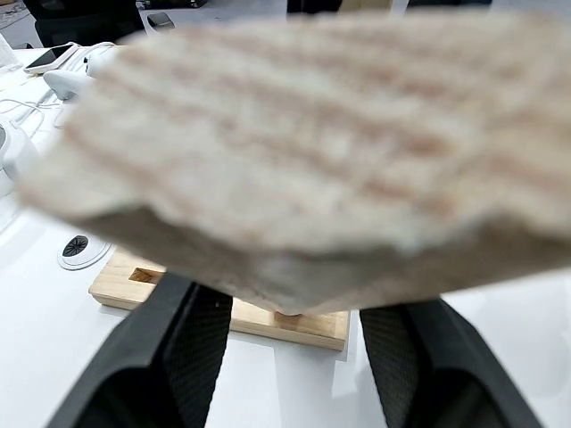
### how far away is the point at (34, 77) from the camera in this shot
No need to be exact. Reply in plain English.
Around 550mm.

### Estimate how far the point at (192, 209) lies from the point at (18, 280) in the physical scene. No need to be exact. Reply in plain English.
That's roughly 352mm.

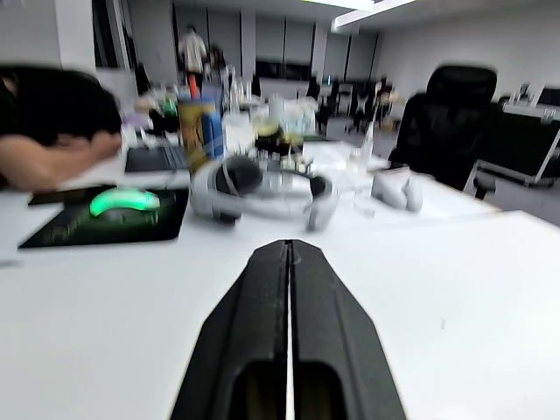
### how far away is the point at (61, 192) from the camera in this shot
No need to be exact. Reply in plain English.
Around 609mm.

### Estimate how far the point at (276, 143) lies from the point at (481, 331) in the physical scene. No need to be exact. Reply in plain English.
That's roughly 916mm.

